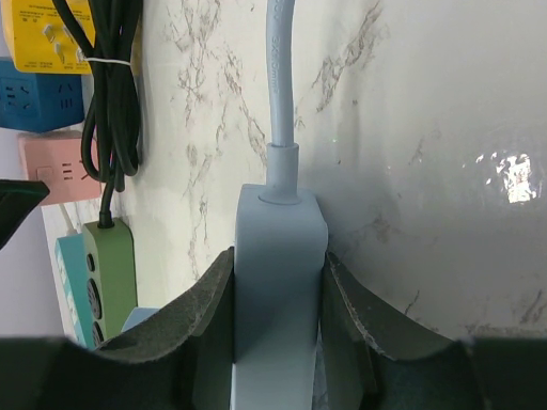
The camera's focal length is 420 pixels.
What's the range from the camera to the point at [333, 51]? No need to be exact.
14 cm
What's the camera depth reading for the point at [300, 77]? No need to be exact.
15 cm
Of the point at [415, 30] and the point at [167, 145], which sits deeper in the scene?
the point at [167, 145]
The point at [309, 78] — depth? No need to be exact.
15 cm
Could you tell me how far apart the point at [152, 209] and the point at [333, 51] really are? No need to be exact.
20 cm
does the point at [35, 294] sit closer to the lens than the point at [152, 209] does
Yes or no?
no
